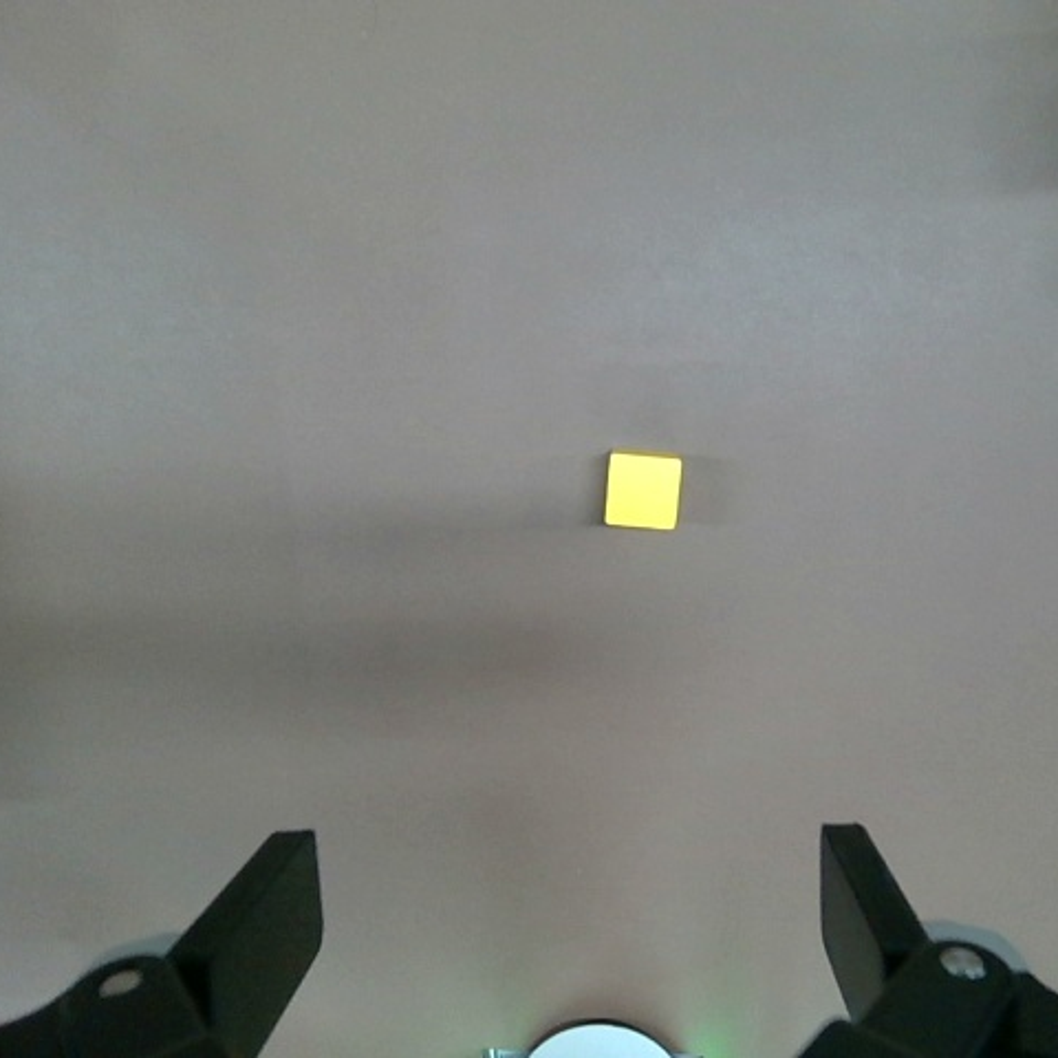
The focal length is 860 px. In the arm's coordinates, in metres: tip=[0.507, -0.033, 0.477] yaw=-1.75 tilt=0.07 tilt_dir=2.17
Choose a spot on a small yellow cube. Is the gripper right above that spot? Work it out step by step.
Small yellow cube: pixel (644, 479)
Spot straight below the gripper: (635, 517)
Gap right in the image ≈ 0.006 m
Gap up in the image ≈ 0.027 m
Image right, in the arm's axes = (cos(yaw), sin(yaw)) = (cos(-1.75), sin(-1.75)) = (-0.178, -0.984)
Image up, in the arm's axes = (-sin(yaw), cos(yaw)) = (0.984, -0.178)
Move = gap right × image right + gap up × image up = 0.006 × (-0.178, -0.984) + 0.027 × (0.984, -0.178) = (0.025, -0.011) m
New position = tip + move = (0.507, -0.033) + (0.025, -0.011) = (0.532, -0.044) m
Length of the move = √(0.025² + (-0.011)²) = 0.027 m
Lined up (within 0.02 m)? 0.027 ≥ 0.02, so no
